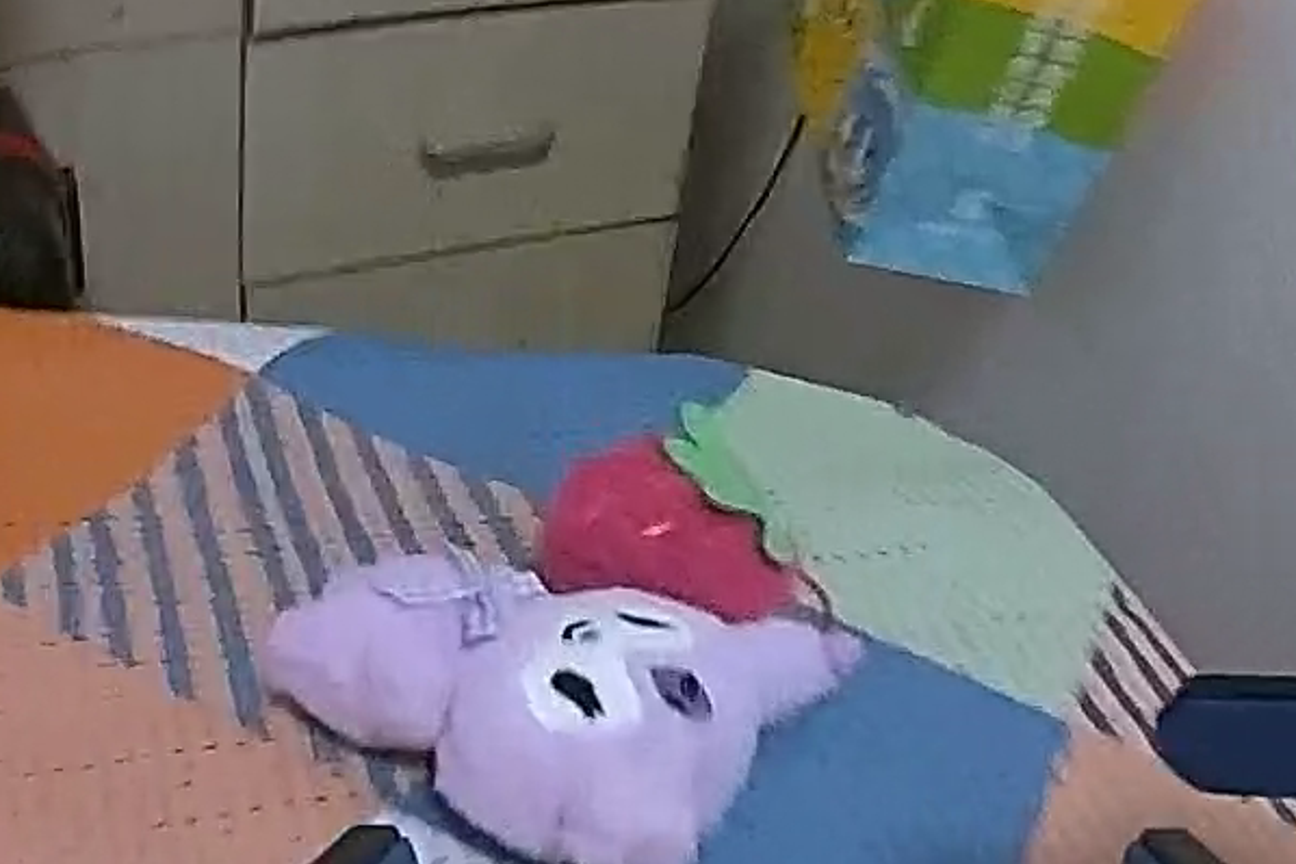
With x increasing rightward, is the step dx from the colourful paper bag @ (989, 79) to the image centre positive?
No.
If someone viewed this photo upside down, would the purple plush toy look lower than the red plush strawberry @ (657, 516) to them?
No.
